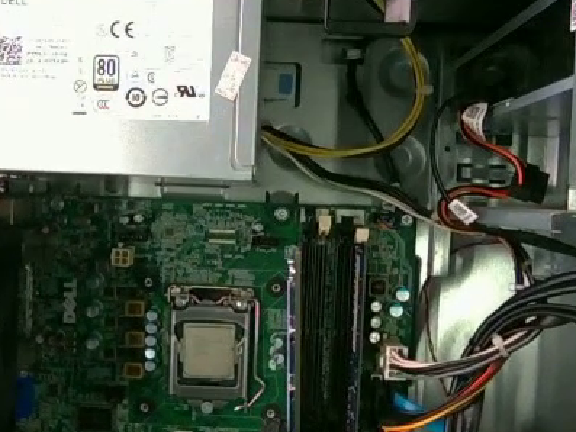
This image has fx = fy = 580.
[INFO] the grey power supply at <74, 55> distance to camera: 190 mm
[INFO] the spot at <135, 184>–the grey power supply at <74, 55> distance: 153 mm
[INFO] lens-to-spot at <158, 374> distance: 334 mm
